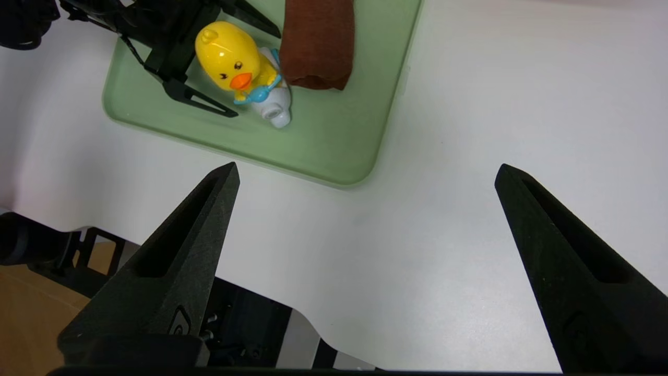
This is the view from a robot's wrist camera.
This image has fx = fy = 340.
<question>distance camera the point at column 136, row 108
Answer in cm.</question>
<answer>About 44.7 centimetres from the camera.</answer>
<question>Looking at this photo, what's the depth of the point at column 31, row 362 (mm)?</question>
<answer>Estimated at 1436 millimetres.</answer>
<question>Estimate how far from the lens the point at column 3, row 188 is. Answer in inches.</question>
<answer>I'd estimate 19.8 inches.</answer>
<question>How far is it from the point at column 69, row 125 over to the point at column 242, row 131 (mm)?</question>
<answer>Approximately 282 millimetres.</answer>
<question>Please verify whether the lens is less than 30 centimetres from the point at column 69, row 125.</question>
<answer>no</answer>
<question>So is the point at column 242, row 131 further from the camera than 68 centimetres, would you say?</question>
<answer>no</answer>
